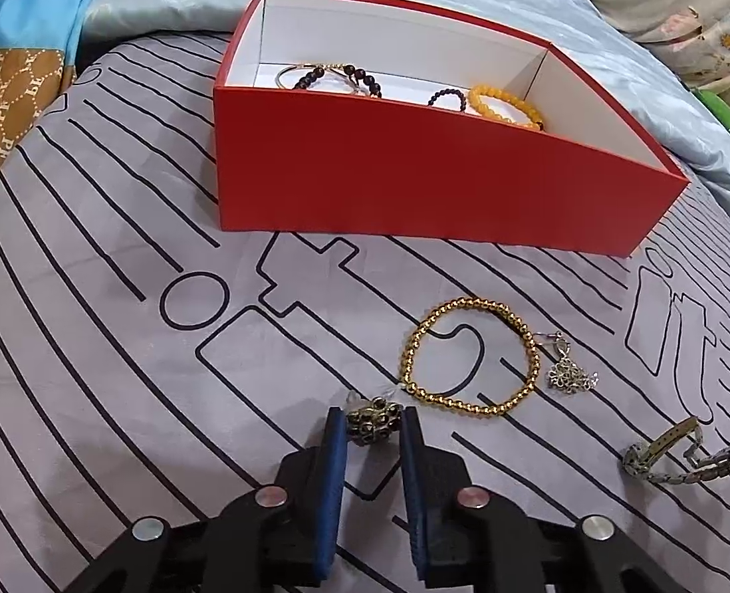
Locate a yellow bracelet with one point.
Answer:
[504,104]

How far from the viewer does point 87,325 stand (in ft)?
0.402

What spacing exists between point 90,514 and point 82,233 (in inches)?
4.47

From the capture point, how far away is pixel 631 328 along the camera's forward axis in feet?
0.584

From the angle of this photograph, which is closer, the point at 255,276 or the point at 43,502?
the point at 43,502

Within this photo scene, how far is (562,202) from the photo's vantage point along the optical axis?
167 millimetres

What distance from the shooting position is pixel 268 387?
0.420ft

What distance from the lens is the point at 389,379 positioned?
139 millimetres

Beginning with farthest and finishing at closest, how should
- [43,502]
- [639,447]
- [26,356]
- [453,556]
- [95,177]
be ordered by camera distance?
[95,177], [639,447], [26,356], [43,502], [453,556]

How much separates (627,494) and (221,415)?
0.522 ft

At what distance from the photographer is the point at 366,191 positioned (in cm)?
15.4

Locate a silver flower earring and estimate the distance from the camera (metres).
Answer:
[570,375], 0.154 metres

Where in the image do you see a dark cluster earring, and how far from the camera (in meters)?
[371,421], 0.122 meters

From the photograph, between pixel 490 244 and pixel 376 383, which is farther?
pixel 490 244

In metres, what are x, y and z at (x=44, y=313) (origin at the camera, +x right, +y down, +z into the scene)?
(-0.121, 0.005, 0.120)

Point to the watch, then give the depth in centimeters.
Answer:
(659, 459), 14.0 centimeters

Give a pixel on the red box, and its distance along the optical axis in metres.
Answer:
(436, 179), 0.152 metres

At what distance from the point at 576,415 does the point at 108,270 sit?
0.195 meters

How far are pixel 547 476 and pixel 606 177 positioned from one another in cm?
12.9

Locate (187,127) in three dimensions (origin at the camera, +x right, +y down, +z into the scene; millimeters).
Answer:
(-97, -93, 196)

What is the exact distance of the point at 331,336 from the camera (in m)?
0.143

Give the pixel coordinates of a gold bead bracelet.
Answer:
(412, 355)

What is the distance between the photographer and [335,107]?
0.396 ft
